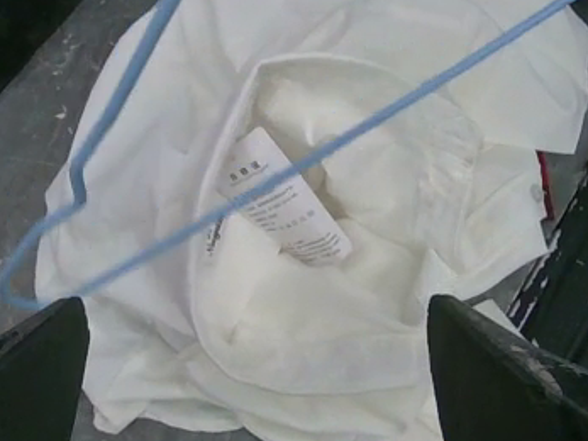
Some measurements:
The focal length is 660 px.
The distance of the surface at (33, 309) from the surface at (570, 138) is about 385 mm.
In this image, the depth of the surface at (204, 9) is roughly 454 mm.
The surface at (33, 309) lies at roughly 474 mm from the camera.
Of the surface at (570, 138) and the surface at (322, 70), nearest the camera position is the surface at (322, 70).
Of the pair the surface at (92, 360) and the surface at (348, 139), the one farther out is the surface at (92, 360).
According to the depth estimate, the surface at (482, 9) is 390 mm from the camera.
